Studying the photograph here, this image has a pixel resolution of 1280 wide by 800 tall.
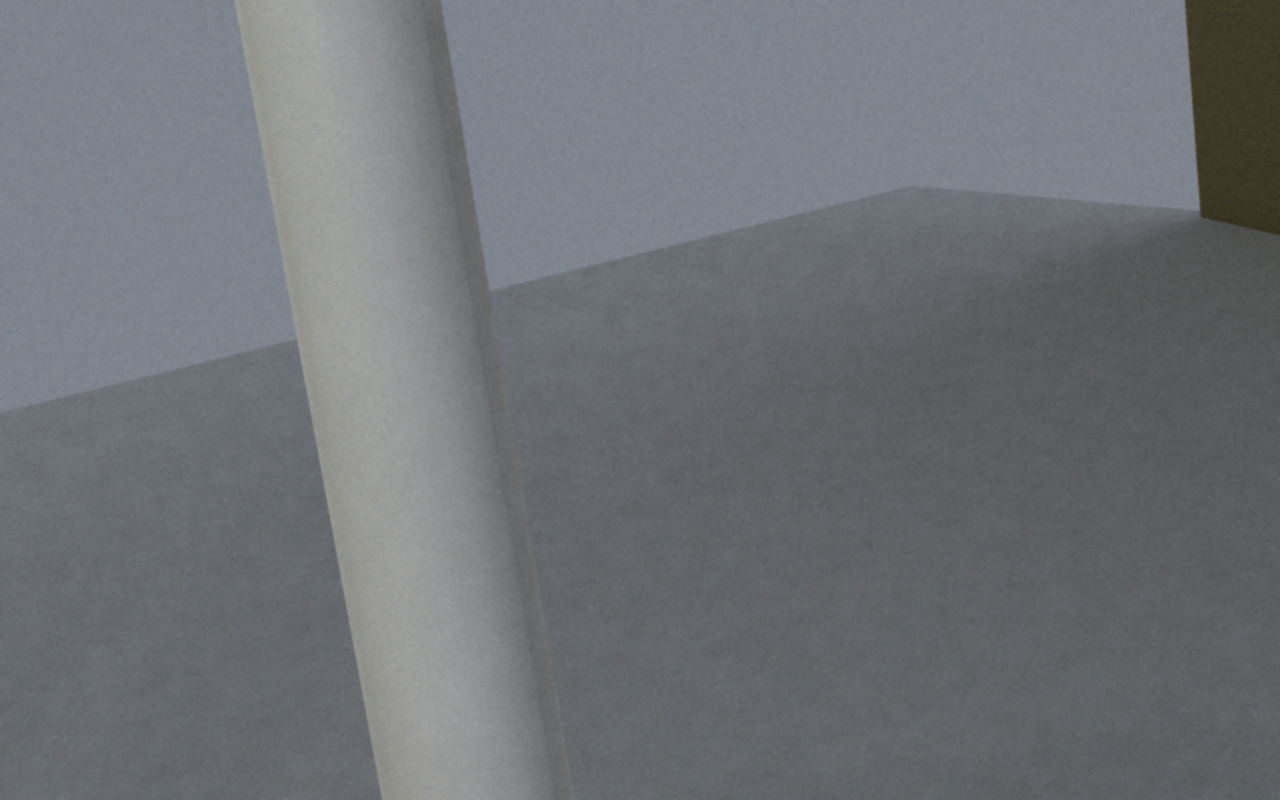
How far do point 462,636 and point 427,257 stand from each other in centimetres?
7.8

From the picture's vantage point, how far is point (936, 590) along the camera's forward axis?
3601mm

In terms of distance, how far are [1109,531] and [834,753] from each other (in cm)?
87.7

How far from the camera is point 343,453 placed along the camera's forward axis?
0.508m

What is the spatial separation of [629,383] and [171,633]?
146.7cm

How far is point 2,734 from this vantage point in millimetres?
3502

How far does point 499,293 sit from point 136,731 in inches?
112.64

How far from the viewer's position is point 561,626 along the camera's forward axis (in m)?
3.654

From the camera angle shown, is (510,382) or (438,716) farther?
(510,382)

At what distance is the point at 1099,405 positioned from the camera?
4.470 meters

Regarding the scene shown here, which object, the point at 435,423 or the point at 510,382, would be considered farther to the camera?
the point at 510,382

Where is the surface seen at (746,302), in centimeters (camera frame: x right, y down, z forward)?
(24.1, -22.1, 571.9)

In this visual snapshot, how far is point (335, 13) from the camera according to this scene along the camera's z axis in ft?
1.588

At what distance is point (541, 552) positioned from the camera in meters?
4.024

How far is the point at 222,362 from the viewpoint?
5.800m

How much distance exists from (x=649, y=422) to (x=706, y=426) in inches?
5.28

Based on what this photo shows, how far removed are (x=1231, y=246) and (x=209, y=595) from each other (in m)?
2.666

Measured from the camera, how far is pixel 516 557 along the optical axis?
0.518 m

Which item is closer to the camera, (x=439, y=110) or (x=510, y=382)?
(x=439, y=110)

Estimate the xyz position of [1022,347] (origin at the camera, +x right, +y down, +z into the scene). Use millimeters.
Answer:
(752, -103, 4966)

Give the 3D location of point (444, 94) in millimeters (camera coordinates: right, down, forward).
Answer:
(-39, -60, 500)
